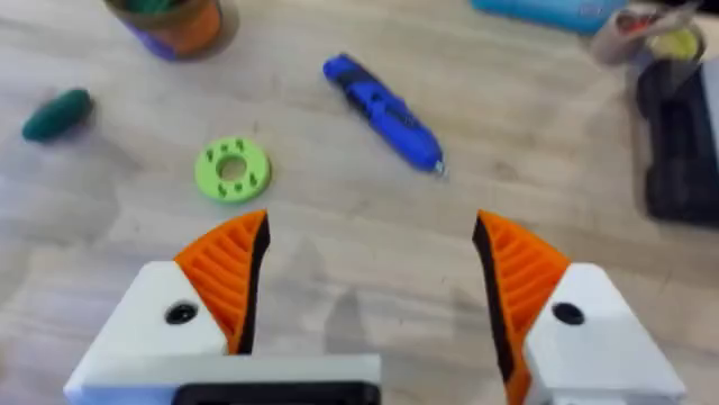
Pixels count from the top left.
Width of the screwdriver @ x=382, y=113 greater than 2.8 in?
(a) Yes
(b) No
(b) No
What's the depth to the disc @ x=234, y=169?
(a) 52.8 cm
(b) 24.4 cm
(a) 52.8 cm
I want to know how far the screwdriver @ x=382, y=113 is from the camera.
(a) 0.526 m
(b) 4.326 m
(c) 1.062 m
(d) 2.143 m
(a) 0.526 m
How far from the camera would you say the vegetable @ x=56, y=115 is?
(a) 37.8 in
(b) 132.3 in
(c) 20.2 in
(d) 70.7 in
(c) 20.2 in
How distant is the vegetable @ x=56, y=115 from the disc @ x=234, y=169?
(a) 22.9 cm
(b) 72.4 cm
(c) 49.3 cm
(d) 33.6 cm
(a) 22.9 cm
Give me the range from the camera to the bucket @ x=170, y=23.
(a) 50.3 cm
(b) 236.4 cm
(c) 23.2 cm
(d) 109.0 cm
(a) 50.3 cm
